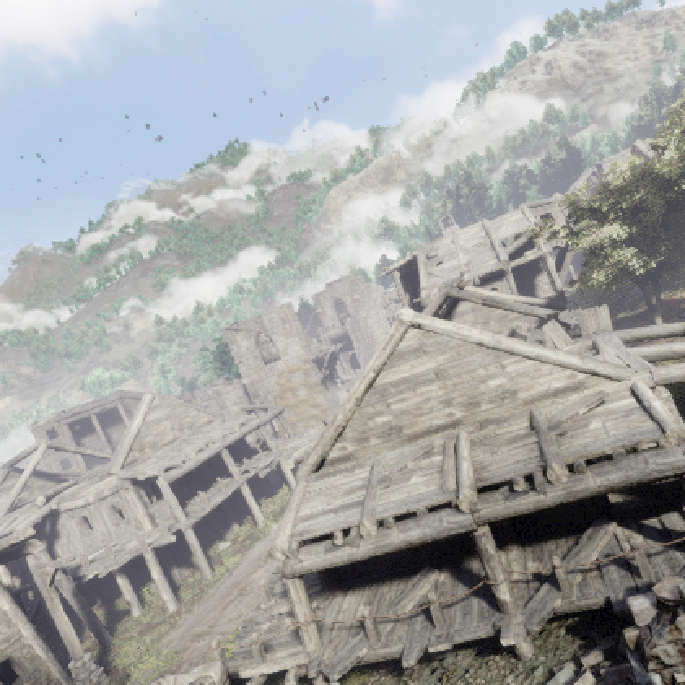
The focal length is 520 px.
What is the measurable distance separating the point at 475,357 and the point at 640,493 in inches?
207

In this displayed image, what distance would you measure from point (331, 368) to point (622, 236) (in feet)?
99.3

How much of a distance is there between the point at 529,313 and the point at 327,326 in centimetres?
4616

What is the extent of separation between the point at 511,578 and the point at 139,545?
18.8 m

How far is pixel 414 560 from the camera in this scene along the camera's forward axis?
514 inches

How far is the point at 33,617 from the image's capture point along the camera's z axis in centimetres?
2592

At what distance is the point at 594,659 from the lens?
8.95 metres

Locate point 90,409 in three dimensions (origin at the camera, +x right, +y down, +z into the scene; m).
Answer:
(-21.78, 5.92, 47.50)

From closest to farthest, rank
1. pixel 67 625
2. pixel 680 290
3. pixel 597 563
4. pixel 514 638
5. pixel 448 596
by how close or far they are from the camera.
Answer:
1. pixel 514 638
2. pixel 597 563
3. pixel 448 596
4. pixel 67 625
5. pixel 680 290

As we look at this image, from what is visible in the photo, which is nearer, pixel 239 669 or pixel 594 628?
pixel 594 628

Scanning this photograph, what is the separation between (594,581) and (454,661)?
12.2ft

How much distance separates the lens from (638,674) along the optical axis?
7.72 m

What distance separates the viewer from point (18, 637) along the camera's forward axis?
18944 mm

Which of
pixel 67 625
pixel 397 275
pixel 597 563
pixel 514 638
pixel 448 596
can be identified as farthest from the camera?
pixel 397 275

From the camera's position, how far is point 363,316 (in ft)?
220

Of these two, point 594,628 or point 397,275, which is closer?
point 594,628

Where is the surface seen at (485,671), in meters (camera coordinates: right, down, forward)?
(3.04, 6.91, 10.58)

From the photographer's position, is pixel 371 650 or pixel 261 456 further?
pixel 261 456

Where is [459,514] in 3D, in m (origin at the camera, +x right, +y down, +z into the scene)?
(2.42, 3.52, 10.36)

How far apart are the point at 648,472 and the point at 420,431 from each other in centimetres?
526

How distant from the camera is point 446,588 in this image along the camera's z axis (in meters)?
11.9

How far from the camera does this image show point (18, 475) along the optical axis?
36124mm

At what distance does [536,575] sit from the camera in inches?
435
